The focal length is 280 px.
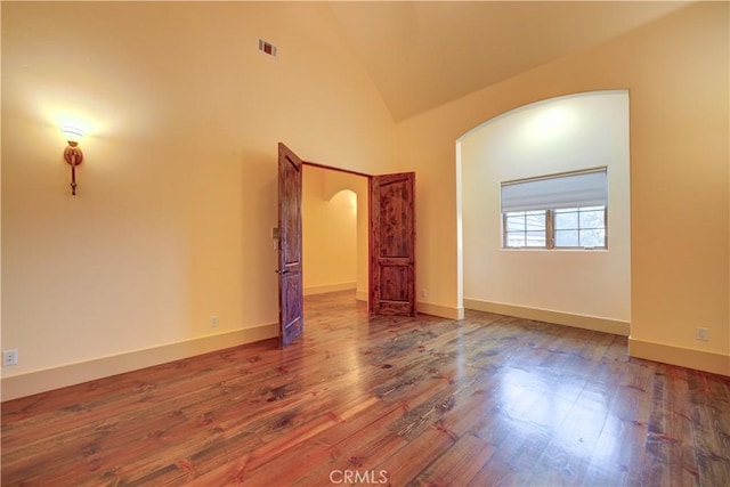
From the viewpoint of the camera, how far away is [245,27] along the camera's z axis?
3.42 m

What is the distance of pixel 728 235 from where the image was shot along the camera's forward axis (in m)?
2.49

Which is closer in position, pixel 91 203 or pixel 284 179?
pixel 91 203

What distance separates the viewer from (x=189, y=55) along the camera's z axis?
3043 millimetres

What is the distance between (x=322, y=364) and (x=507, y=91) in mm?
4104

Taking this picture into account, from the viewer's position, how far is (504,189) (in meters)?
4.88

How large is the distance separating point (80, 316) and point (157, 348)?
0.69 metres

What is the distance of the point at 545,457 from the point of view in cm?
157

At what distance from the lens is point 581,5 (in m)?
2.88

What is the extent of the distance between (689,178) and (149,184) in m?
5.16

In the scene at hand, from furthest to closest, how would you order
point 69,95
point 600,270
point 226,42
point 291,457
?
point 600,270
point 226,42
point 69,95
point 291,457

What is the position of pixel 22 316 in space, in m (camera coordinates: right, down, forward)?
(-2.72, 0.58, 2.26)

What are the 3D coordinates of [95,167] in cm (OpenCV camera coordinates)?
(-242, -68, 255)

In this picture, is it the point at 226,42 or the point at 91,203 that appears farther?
the point at 226,42

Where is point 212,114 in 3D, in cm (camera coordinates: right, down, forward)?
(-171, -145, 320)

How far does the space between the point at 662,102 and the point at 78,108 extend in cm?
540

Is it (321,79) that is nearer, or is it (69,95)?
(69,95)

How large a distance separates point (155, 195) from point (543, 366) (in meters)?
4.17

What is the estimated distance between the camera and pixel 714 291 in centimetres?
254

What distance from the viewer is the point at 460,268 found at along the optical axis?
176 inches

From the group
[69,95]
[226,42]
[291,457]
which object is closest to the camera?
[291,457]

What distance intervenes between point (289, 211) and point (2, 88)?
242cm

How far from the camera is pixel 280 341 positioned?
327 centimetres
